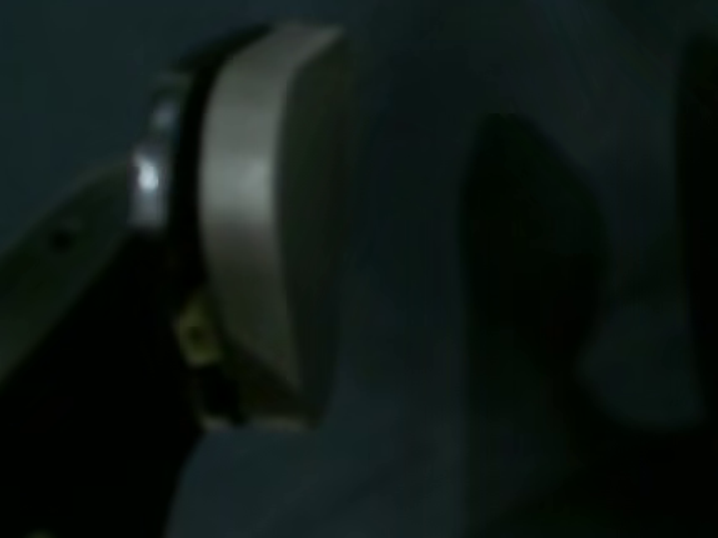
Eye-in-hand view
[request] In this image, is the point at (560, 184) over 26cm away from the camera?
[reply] no
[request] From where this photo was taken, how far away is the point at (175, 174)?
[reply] 8.9cm
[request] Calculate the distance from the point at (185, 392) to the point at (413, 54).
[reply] 9.8cm
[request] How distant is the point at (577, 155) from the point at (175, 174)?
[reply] 9.1cm
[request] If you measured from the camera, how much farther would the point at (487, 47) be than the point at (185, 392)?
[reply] 6.9cm
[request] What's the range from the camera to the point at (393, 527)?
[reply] 18.7cm
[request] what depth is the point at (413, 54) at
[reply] 17.7cm
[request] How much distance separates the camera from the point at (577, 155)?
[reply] 16.1cm
